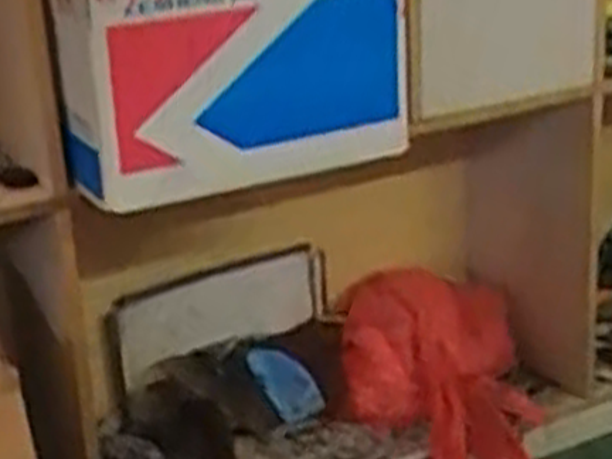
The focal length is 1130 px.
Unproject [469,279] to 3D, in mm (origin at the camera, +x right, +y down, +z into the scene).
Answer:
(290, 89, 2024)

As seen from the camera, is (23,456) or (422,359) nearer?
(23,456)

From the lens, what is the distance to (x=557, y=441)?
1.911 metres

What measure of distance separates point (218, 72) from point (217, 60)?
1.31 inches

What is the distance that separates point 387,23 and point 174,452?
0.768 meters

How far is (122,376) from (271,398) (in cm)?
22.6

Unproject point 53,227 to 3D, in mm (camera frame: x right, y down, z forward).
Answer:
(-285, -2, 1265)

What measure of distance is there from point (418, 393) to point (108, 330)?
0.459 m

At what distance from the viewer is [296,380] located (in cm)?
169.2

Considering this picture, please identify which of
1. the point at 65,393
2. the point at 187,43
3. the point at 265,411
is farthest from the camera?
the point at 265,411

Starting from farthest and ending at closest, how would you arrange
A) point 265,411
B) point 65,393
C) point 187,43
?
point 265,411, point 65,393, point 187,43

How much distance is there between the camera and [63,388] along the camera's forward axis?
4.645 ft

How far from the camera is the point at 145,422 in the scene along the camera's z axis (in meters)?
1.681

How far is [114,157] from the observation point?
1170 millimetres

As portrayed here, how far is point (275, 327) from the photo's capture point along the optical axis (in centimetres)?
179.8

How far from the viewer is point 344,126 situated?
4.365 ft

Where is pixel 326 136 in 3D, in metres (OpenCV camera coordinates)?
(0.023, -0.107, 1.301)

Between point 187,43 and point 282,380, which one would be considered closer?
point 187,43

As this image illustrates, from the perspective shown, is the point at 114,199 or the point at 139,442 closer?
the point at 114,199

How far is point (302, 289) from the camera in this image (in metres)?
1.772

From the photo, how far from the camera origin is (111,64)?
3.632ft

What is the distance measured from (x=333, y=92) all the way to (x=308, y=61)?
0.150 ft

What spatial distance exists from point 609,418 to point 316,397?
19.87 inches
